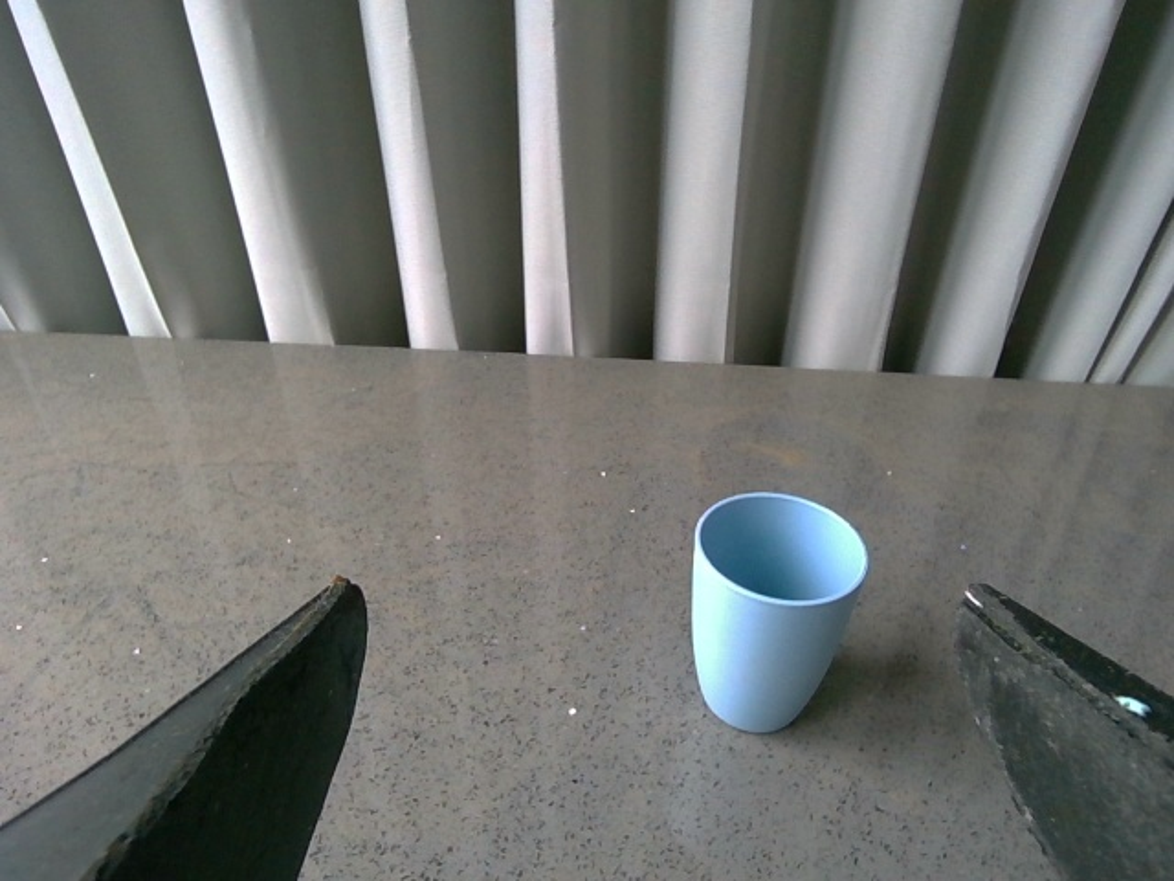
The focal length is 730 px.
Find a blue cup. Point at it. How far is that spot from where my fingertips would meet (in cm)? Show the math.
Where the fingertips would meet: pixel (649, 605), depth ≈ 10.2 cm
Blue cup: pixel (780, 564), depth ≈ 37.9 cm
Forward = object depth − fingertip depth = 37.9 − 10.2 = 27.7 cm
Right of the fingertips ≈ 9.2 cm
Down from the fingertips ≈ 3.7 cm
Total distance = √(forward² + right² + down²) = √(27.7² + 9.2² + 3.7²) = 29.4 cm
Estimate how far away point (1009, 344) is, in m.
0.73
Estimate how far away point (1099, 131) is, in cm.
60.5
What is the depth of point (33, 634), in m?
0.42
